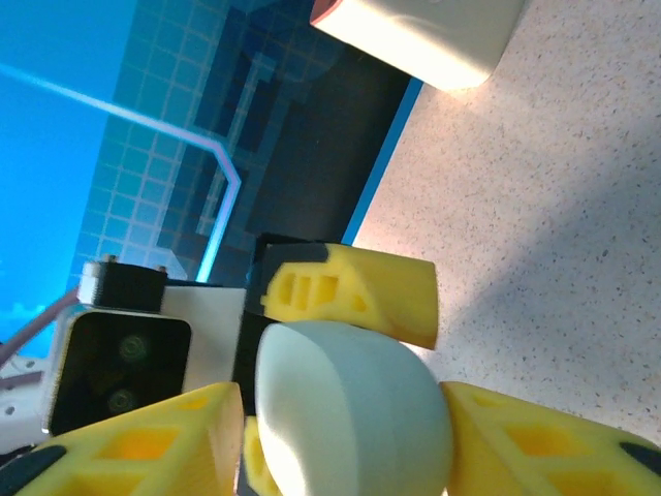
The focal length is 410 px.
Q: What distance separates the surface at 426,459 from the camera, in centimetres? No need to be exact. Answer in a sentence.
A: The camera sees the surface at 426,459 at a depth of 7cm.
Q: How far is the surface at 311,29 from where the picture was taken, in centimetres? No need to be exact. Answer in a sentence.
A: The z-distance from the camera to the surface at 311,29 is 61cm.
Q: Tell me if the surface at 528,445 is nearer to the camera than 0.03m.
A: No.
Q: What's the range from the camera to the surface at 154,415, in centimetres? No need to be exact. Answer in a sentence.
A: From the viewpoint of this photo, the surface at 154,415 is 7cm away.
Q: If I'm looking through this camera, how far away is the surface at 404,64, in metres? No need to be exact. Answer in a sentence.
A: The surface at 404,64 appears at a camera distance of 0.51m.
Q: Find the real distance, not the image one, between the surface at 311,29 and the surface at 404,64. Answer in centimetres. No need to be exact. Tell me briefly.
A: Straight-line distance, the surface at 311,29 to the surface at 404,64: 19cm.
